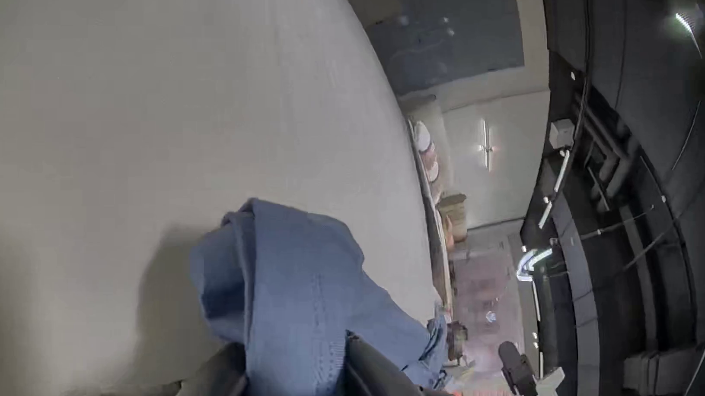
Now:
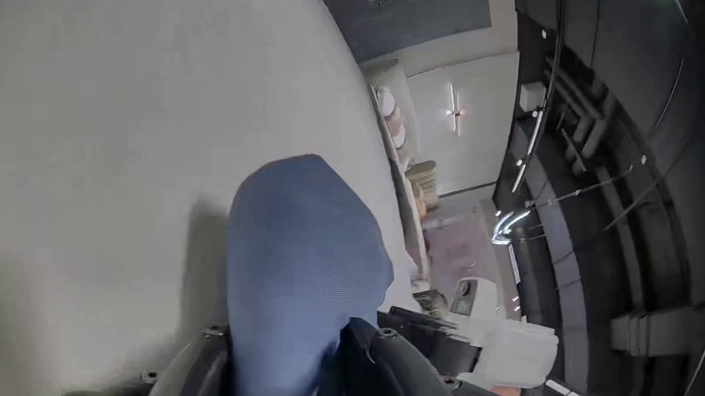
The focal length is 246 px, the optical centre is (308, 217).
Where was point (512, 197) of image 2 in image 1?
[538, 233]
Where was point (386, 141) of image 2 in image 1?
[420, 174]
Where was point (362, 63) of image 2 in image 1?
[400, 96]
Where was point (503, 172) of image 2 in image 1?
[531, 209]
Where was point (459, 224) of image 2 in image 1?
[486, 257]
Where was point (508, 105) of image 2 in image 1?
[538, 143]
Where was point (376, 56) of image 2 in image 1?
[414, 91]
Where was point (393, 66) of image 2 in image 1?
[431, 102]
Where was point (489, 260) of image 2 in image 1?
[512, 295]
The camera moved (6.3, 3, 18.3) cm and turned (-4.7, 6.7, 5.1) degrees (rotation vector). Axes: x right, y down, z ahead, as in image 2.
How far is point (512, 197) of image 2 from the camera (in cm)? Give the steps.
Same point in image 1: (538, 233)
Lens distortion: too large to triangulate
Estimated depth ≈ 431.9 cm
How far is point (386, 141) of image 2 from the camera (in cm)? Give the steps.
Same point in image 1: (420, 174)
Lens distortion: too large to triangulate
Estimated depth ≈ 219.4 cm
